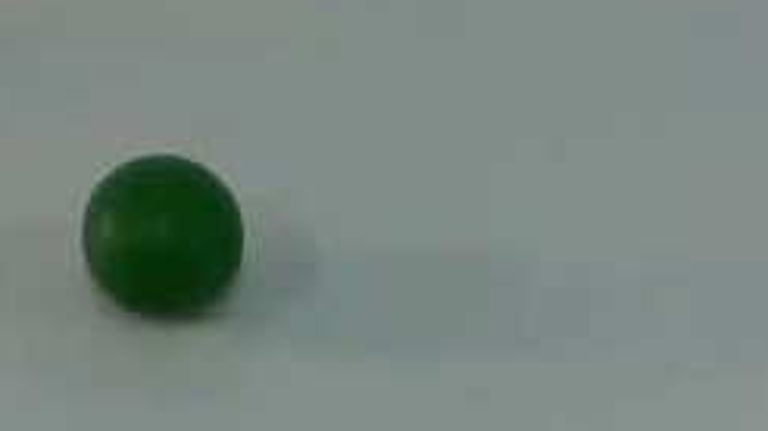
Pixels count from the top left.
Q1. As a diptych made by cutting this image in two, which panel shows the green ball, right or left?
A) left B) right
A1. A)

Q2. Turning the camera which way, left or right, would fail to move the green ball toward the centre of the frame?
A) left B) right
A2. B)

